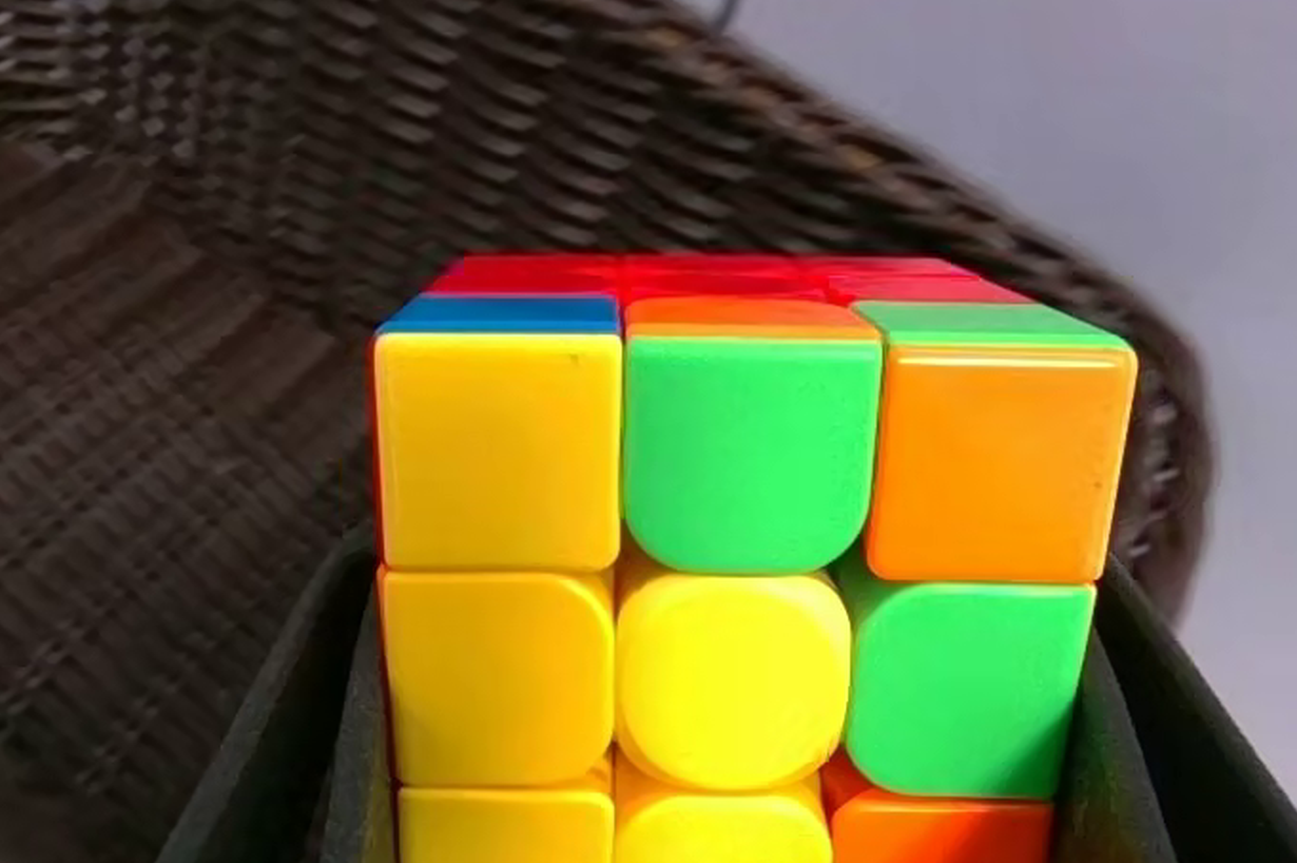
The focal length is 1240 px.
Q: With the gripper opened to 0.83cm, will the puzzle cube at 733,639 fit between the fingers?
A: nope
